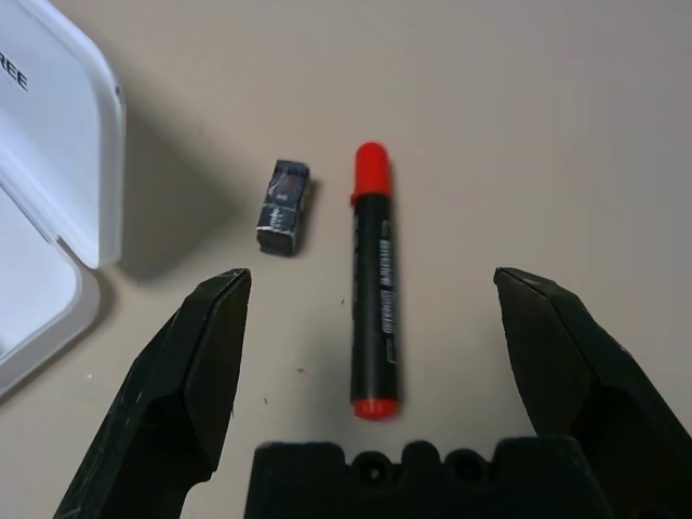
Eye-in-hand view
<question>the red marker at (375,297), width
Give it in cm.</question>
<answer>1.8 cm</answer>
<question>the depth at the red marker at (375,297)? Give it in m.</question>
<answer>0.169 m</answer>
